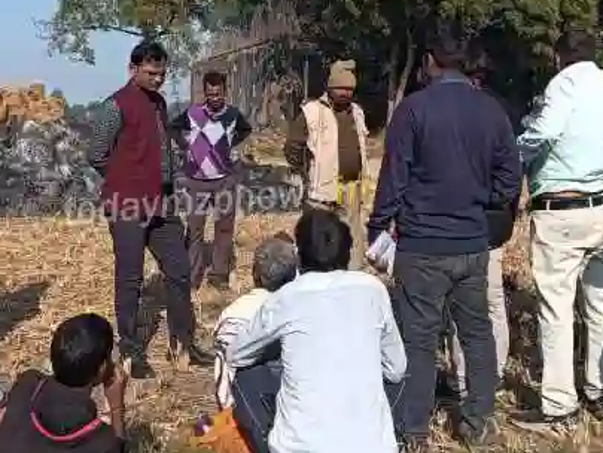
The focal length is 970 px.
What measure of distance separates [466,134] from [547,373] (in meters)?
1.27

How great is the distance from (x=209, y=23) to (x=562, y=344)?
96.1ft

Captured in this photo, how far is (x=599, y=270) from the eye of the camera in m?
4.79

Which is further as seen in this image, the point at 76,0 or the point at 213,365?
the point at 76,0

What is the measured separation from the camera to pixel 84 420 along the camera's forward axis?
10.4 ft

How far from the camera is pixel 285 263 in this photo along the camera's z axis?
4373 mm

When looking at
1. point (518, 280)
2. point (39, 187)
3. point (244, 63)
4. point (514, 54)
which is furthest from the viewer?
point (244, 63)

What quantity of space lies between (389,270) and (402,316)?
0.26 meters

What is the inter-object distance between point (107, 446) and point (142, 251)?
7.50 feet

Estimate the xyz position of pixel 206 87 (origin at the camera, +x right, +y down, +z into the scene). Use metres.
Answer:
(-0.73, -1.07, 7.42)

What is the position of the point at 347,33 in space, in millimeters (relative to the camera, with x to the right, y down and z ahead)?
(1083, -4540, 22924)

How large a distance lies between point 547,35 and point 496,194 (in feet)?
58.8

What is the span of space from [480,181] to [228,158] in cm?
371

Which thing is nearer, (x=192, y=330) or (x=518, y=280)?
(x=192, y=330)

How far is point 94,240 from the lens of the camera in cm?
988

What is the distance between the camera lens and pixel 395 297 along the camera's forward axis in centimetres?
452

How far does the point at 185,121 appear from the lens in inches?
298

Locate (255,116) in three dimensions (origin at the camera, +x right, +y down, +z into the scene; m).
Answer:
(-1.30, -3.08, 27.31)

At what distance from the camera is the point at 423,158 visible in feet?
13.7

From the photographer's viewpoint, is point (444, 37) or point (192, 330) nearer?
point (444, 37)

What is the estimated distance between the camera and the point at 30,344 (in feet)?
20.3

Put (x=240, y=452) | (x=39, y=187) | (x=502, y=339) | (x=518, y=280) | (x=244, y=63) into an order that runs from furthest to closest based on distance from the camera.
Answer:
1. (x=244, y=63)
2. (x=39, y=187)
3. (x=518, y=280)
4. (x=502, y=339)
5. (x=240, y=452)

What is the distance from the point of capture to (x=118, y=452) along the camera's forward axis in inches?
129
